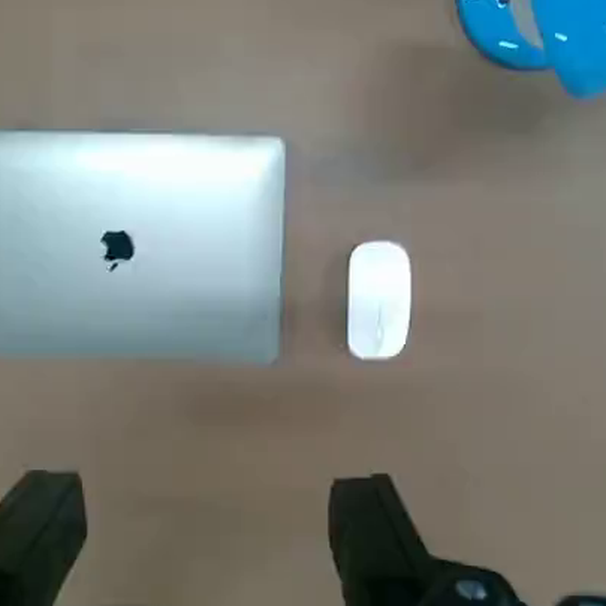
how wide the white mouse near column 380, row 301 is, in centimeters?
6.2 centimeters, roughly.
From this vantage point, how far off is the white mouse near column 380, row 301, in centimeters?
About 54.9 centimeters.
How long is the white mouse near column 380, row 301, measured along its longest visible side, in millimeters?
close to 114 millimeters
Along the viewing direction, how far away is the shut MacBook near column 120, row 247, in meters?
Somewhere near 0.540 meters.
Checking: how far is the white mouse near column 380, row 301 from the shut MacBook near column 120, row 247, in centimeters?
That's roughly 25.0 centimeters.
